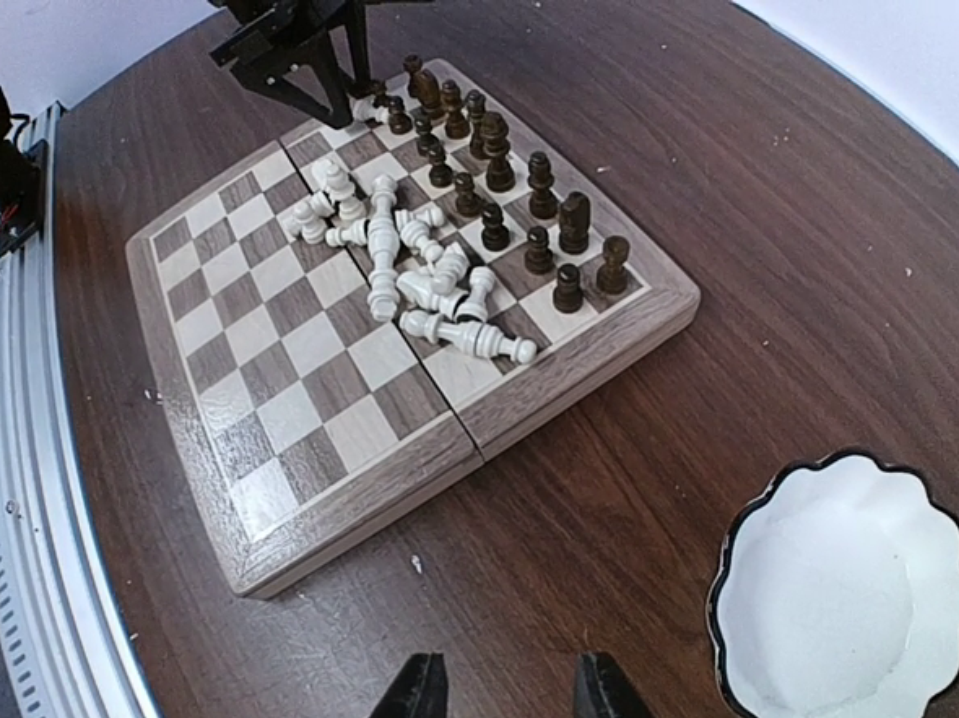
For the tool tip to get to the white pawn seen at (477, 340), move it 1 inch left, 0 inches up and 7 inches forward.
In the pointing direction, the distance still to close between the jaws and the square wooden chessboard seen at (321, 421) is 7 inches.
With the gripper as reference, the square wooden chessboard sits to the left.
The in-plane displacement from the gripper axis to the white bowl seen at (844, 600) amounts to 7 inches right and 4 inches down.
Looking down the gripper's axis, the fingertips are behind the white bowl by 4 inches.
